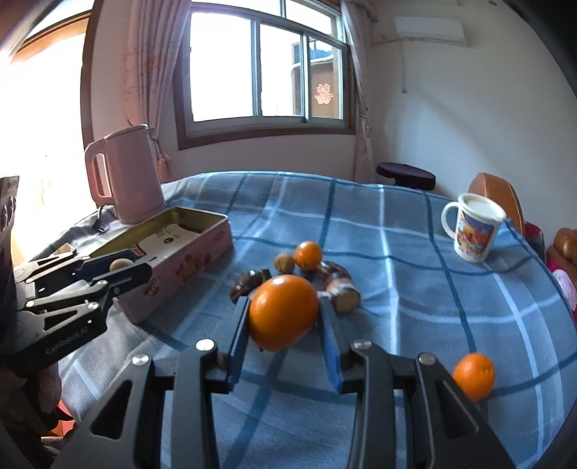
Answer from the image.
<question>Check whether the smooth orange fruit at (283, 310) measures more than 0.051 m from side to side.</question>
<answer>No</answer>
<question>Which one is less deep in the scene, the smooth orange fruit at (283, 310) or the small orange fruit at (307, 256)?</question>
<answer>The smooth orange fruit</answer>
<question>Tell me how far into the scene the blue checked cloth at (425, 300) sits, measured from the camera. Measure in m. Round it.</question>
<answer>0.22 m</answer>
